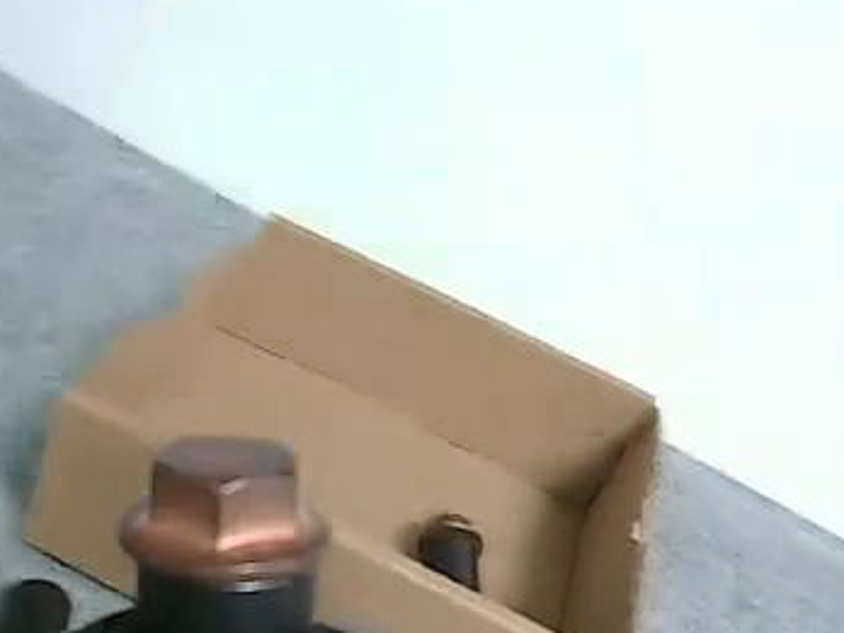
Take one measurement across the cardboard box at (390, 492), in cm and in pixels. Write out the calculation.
Physical size ≈ 15.1 cm
Endpoints: (103, 359), (636, 606)
Size in pixels = √((636 − 103)² + (606 − 359)²) = 587 px
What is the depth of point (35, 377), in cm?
34.8
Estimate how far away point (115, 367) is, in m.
0.284
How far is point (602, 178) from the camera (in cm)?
43.0
